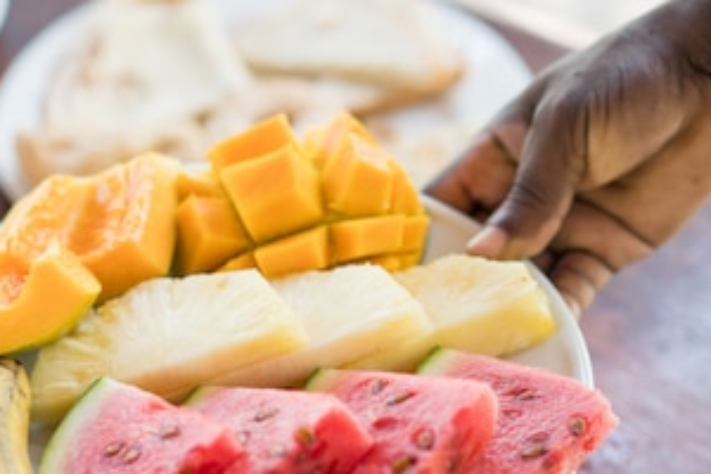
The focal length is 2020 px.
how far apart the plate of bread @ (242, 69) and the piece of bread @ (354, 41)
[inches] Roughly is fine. Number only.
2
